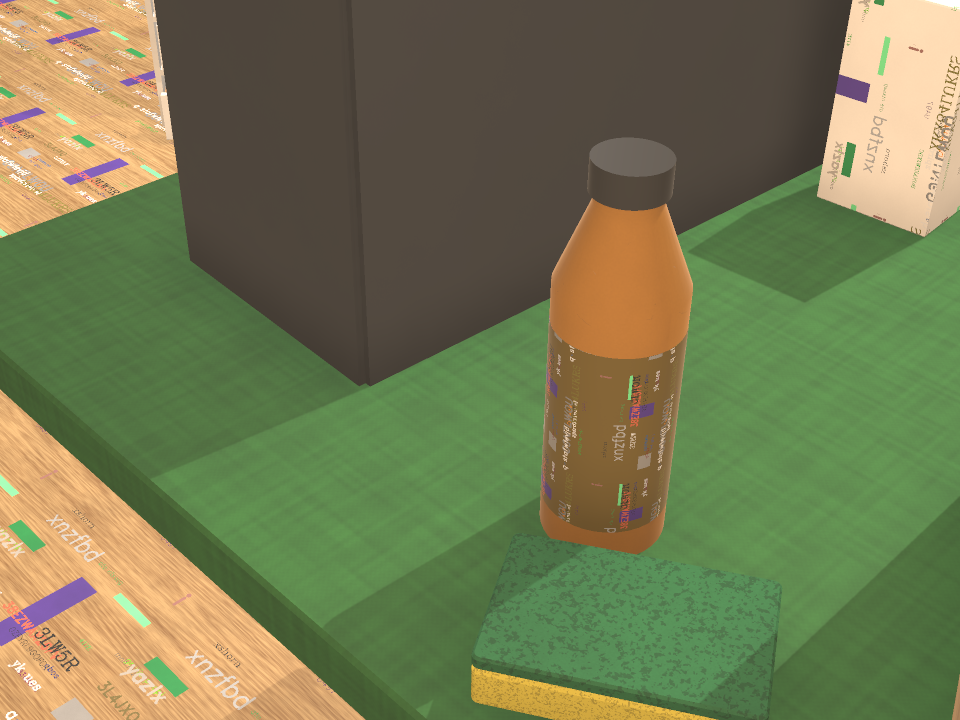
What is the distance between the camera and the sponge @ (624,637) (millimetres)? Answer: 458mm.
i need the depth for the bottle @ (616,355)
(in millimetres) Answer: 466mm.
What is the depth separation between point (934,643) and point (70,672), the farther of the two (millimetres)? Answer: 941mm.
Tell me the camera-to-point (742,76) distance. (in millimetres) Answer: 711mm.
